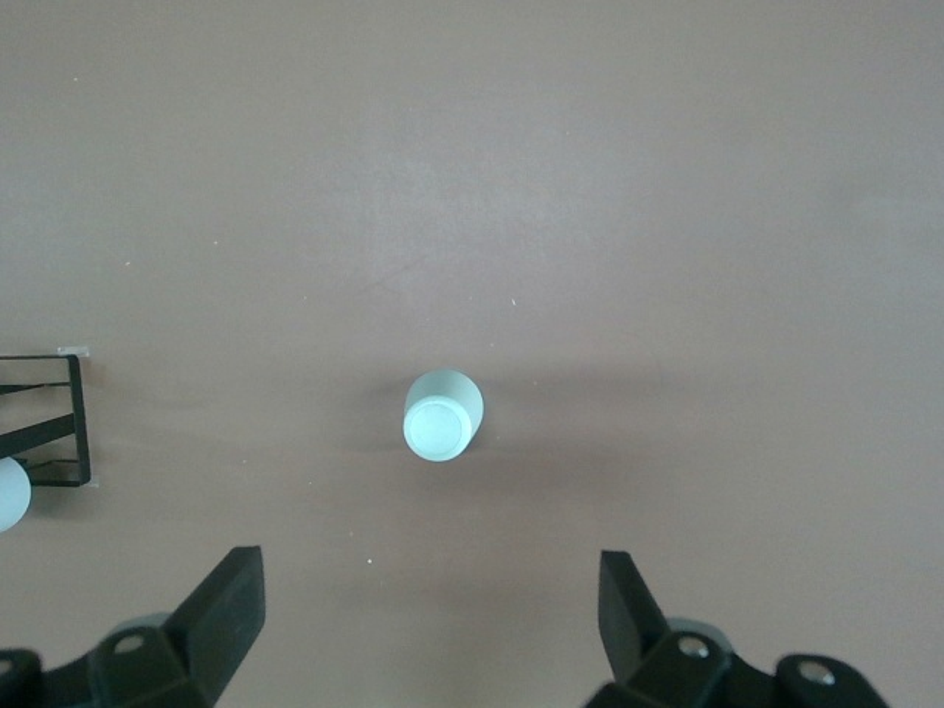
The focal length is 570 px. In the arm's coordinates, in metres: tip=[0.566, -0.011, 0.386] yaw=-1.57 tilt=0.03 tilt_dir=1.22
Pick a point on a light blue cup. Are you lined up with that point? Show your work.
Light blue cup: pixel (444, 409)
Where the gripper would land: (472, 375)
Gap right in the image: about -0.021 m
Gap up in the image: about -0.016 m
Image right, in the arm's axes = (cos(yaw), sin(yaw)) = (cos(-1.57), sin(-1.57)) = (0.001, -1.000)
Image up, in the arm's axes = (-sin(yaw), cos(yaw)) = (1.000, 0.001)
Move = gap right * image right + gap up * image up = -0.021 * (0.001, -1.000) + (-0.016) * (1.000, 0.001) = (-0.016, 0.021) m
Goal = tip + move = (0.566, -0.011) + (-0.016, 0.021) = (0.550, 0.010) m
Distance to move = sqrt((-0.016)^2 + 0.021^2) = 0.026 m
Lined up (within 0.02 m)? 0.026 >= 0.02, so no
